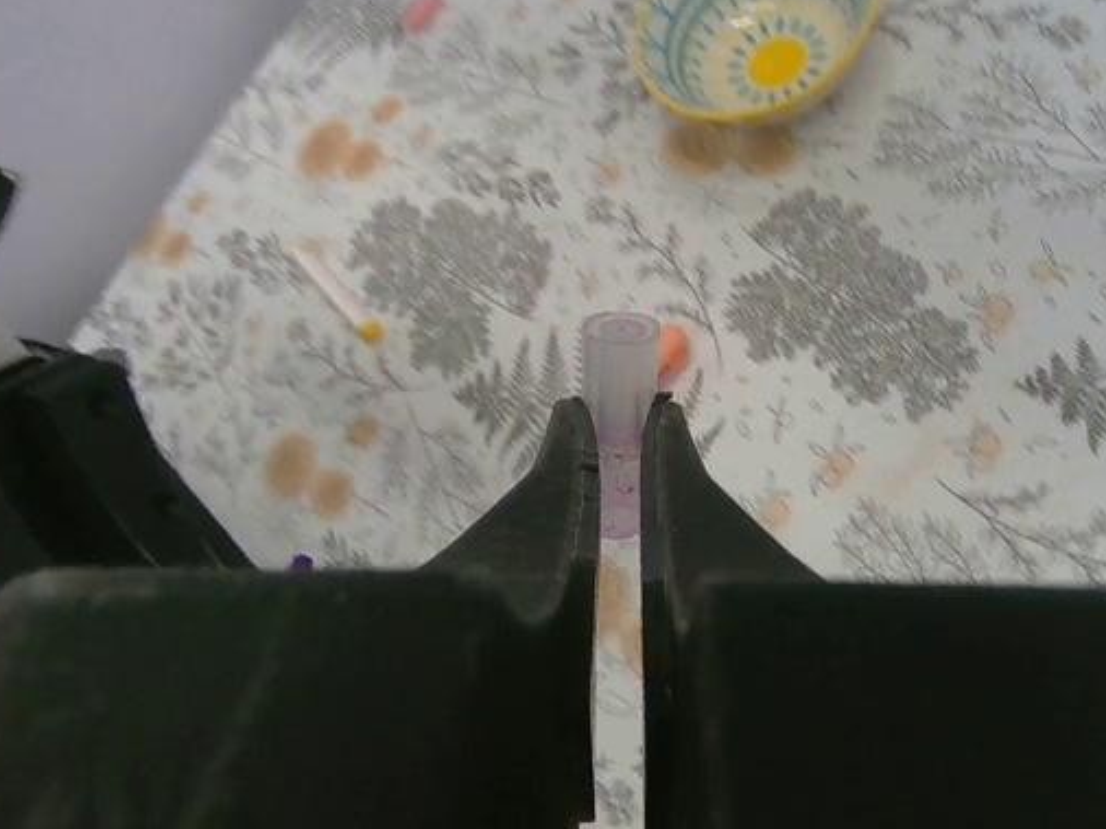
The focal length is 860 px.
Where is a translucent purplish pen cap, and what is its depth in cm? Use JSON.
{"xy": [617, 337], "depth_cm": 14.1}
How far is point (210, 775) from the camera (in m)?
0.030
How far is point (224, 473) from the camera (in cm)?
52.9
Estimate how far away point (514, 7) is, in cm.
55.8
